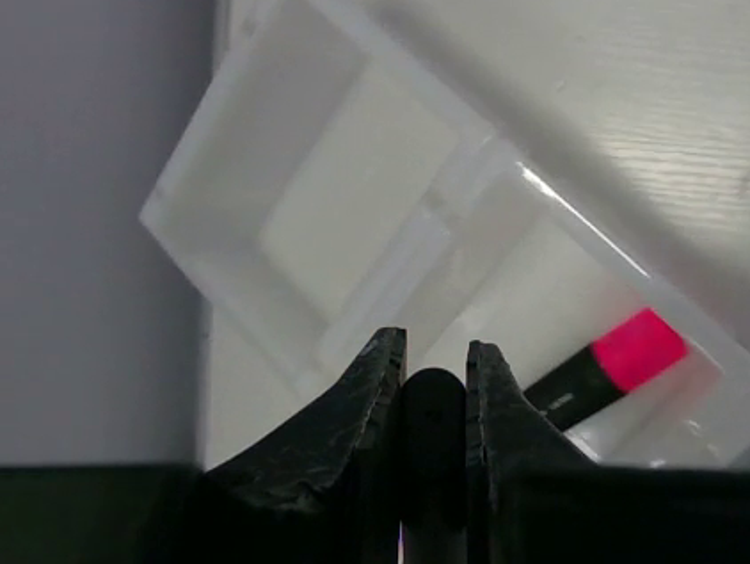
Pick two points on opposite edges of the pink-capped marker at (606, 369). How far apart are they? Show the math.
Real size ≈ 2.6 cm
Opposite edges: (590, 344), (623, 395)
Apparent size = √((623 - 590)² + (395 - 344)²) = 61 px
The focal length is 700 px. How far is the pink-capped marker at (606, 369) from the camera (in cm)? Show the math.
Distance = focal length × real size / apparent size = 700 × 2.6 / 61 = 29.8 cm
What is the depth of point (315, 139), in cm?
36.5
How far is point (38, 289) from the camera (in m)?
0.366
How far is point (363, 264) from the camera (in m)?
0.366
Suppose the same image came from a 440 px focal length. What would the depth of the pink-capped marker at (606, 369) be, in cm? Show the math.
Distance = focal length × real size / apparent size = 440 × 2.6 / 61 = 18.8 cm
